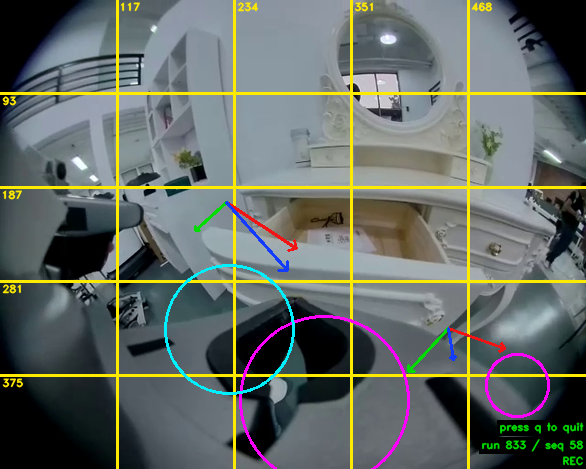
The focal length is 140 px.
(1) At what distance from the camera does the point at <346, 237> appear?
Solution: 0.327 meters
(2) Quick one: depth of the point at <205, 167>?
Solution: 0.712 meters
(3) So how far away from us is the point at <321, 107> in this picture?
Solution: 0.521 meters
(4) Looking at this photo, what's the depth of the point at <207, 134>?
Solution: 0.662 meters
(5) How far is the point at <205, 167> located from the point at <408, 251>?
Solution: 1.019 meters
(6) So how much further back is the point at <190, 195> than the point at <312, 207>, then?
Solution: 0.244 meters
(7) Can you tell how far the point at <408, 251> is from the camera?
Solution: 0.260 meters
